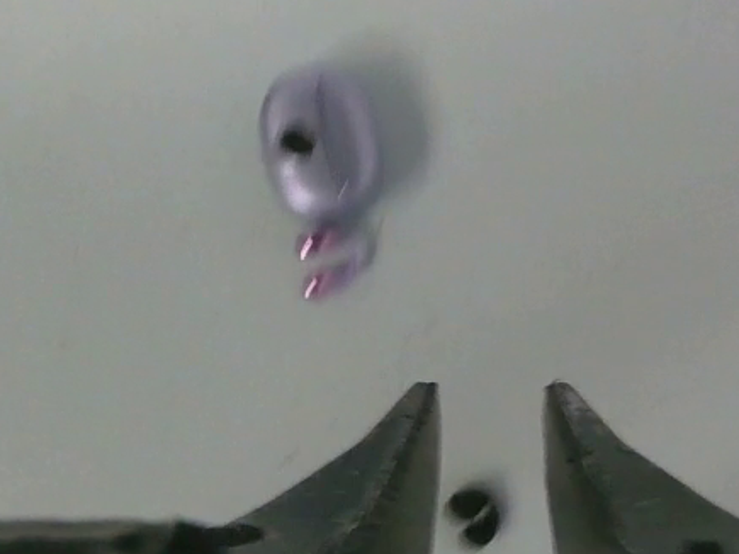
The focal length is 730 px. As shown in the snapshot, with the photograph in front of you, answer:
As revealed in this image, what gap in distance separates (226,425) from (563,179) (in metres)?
0.183

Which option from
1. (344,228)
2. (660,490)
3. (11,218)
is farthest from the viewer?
(11,218)

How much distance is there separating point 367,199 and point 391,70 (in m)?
0.062

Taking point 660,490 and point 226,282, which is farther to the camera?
point 226,282

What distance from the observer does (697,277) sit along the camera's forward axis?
312mm

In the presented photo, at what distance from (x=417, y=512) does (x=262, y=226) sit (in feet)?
0.794

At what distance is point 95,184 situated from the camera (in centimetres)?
33.8

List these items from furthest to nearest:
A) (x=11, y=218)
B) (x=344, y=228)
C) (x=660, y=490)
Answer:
(x=11, y=218) > (x=344, y=228) > (x=660, y=490)

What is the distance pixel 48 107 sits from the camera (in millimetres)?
342

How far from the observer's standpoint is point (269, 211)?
1.086 ft

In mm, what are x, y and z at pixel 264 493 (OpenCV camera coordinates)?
(-44, 94, 324)

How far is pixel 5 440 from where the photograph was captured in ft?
1.100

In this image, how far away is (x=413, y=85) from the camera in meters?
0.329

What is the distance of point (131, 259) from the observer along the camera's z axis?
335mm

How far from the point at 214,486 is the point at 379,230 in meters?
0.132

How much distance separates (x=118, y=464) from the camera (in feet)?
1.083

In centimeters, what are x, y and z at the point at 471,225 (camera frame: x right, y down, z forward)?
(4.6, -2.3, 32.3)

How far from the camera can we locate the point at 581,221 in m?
0.319

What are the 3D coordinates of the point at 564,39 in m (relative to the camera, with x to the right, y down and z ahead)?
(0.088, -0.107, 0.324)

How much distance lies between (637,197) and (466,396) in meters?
0.118

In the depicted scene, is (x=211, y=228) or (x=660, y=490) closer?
(x=660, y=490)

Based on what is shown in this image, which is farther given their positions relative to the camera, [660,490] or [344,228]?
[344,228]

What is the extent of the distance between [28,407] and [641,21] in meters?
0.318
